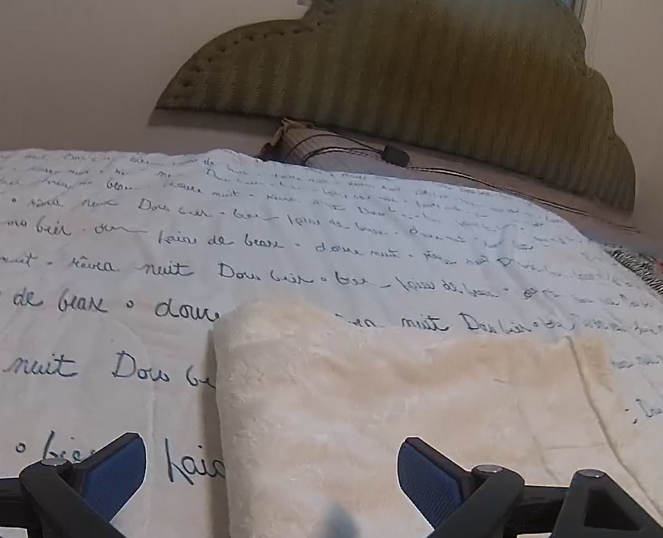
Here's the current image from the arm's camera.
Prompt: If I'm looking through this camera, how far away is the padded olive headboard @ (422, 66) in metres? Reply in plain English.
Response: It's about 1.468 meters away.

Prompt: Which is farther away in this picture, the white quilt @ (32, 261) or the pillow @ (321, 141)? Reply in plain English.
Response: The pillow is more distant.

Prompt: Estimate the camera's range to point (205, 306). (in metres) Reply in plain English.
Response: Roughly 0.329 meters from the viewpoint.

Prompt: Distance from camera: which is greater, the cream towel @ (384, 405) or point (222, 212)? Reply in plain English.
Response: Point (222, 212) is the more distant one.

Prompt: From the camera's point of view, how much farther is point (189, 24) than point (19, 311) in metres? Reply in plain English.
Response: Looks like 0.994 meters.

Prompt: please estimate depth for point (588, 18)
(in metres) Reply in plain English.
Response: Approximately 1.573 meters.

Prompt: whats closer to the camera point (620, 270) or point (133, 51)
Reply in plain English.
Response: Point (620, 270), I think.

